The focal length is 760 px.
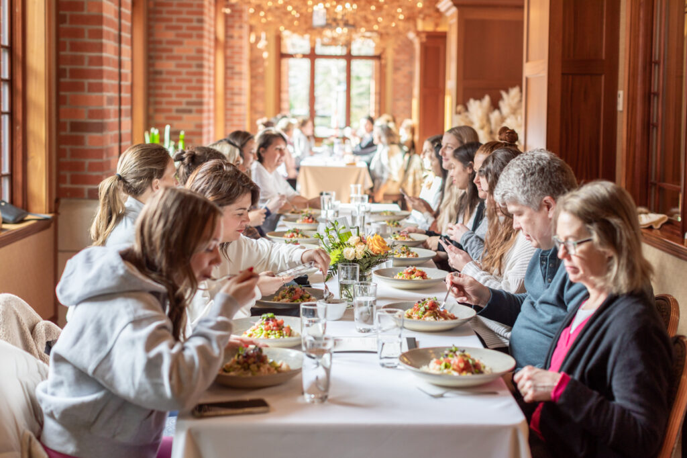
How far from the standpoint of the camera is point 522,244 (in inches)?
117

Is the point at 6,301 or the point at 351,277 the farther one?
the point at 351,277

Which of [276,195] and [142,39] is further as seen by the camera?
[142,39]

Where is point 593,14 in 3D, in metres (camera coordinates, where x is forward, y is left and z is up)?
(5.38, -1.77, 1.52)

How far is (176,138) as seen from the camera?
848 cm

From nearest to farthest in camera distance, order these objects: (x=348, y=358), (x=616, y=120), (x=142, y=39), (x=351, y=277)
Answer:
(x=348, y=358) → (x=351, y=277) → (x=616, y=120) → (x=142, y=39)

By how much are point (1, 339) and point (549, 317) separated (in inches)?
61.3

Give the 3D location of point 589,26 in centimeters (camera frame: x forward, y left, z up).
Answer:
(541, -175, 144)

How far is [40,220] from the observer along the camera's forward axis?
440 centimetres

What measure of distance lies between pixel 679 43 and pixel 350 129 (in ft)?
35.5

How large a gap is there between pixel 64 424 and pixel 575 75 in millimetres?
4604

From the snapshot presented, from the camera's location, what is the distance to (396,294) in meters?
2.91

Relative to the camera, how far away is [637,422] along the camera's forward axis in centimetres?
164

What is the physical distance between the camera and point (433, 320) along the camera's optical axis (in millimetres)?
2320

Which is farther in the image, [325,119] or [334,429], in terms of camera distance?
[325,119]

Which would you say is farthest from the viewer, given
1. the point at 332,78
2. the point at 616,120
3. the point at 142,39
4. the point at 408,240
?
the point at 332,78

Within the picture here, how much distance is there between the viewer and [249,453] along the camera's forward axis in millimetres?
1600

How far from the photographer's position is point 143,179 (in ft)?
10.7

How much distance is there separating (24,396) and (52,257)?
9.53 feet

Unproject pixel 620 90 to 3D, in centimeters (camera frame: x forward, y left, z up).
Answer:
(505, -184, 92)

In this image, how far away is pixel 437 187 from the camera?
5.95 meters

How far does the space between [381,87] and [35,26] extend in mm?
13205

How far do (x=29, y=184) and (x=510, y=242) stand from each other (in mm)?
2922
